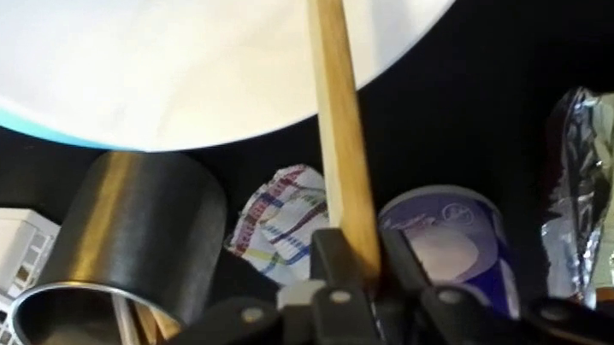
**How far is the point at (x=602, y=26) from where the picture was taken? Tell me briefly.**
The range from the camera to the point at (x=602, y=26) is 42.0 cm.

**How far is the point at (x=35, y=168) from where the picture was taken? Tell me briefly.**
The range from the camera to the point at (x=35, y=168) is 54.9 cm.

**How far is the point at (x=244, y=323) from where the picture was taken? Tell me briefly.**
The range from the camera to the point at (x=244, y=323) is 11.6 cm.

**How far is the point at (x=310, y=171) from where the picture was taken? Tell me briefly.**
The range from the camera to the point at (x=310, y=171) is 51.8 cm.

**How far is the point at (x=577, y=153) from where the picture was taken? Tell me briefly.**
The range from the camera to the point at (x=577, y=153) is 45.1 cm.

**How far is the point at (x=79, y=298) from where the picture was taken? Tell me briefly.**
The range from the camera to the point at (x=79, y=298) is 50.1 cm.

